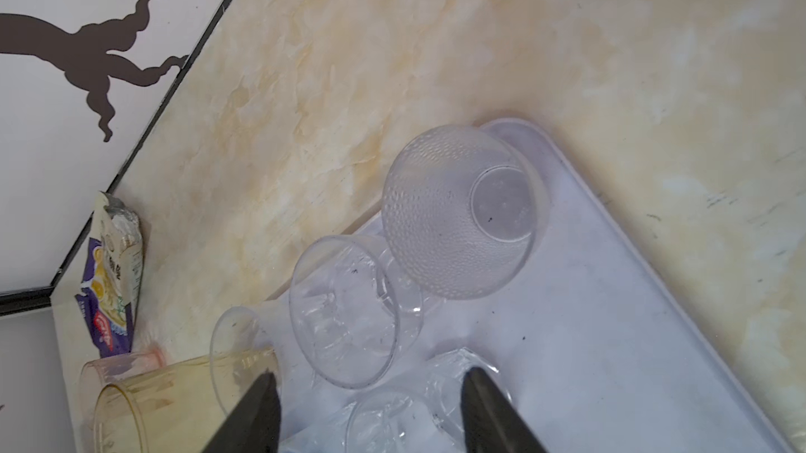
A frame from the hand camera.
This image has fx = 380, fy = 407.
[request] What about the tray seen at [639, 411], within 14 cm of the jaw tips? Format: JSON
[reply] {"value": false}
